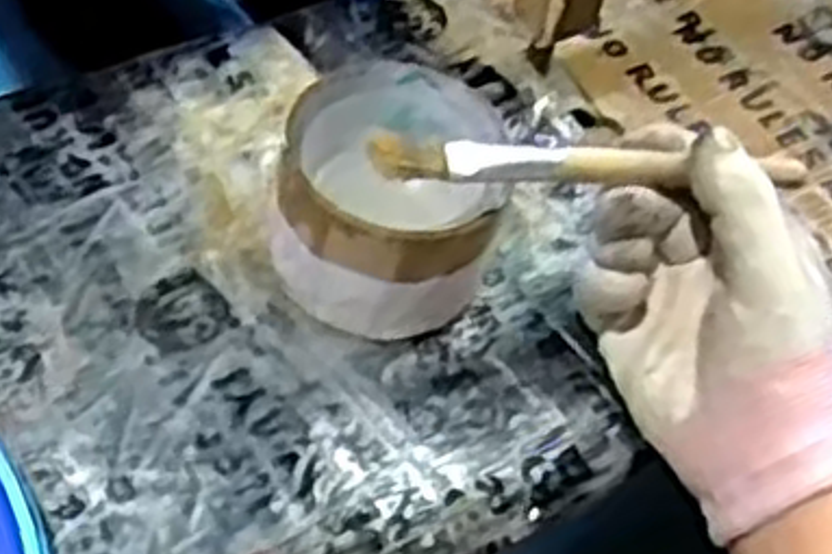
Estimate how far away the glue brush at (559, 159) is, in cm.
42.0
